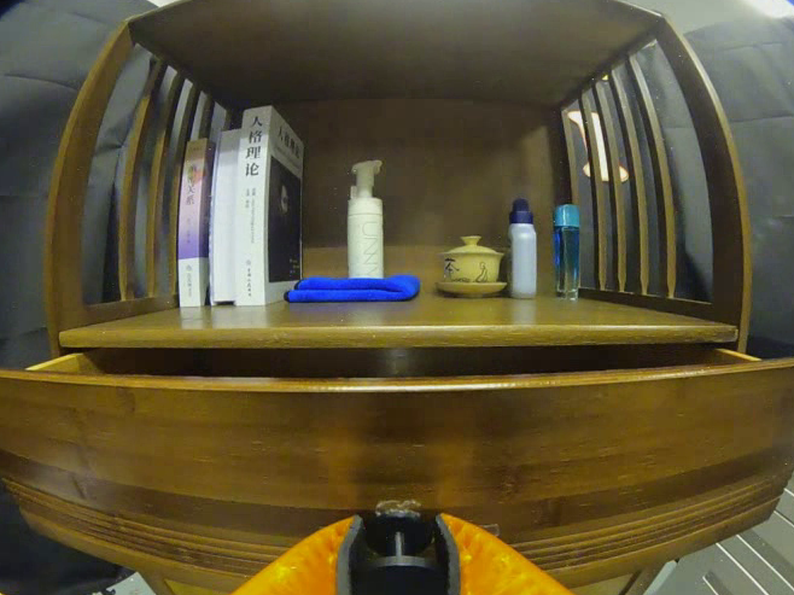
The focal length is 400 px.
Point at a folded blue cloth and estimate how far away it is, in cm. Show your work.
Pixel: (355, 290)
Endpoints: (291, 290), (419, 287)
Apparent size = √((419 - 291)² + (290 - 287)²) = 128 px
True size ≈ 14.3 cm
Distance = focal length × true size / apparent size = 400 × 14.3 / 128 = 44.7 cm
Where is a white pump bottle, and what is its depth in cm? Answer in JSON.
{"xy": [363, 221], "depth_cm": 44.8}
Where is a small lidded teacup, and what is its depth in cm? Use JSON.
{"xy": [471, 266], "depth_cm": 44.7}
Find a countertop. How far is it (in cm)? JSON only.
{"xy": [400, 326], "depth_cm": 22.7}
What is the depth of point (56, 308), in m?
0.224
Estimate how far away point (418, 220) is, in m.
0.541
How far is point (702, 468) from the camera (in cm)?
14.2
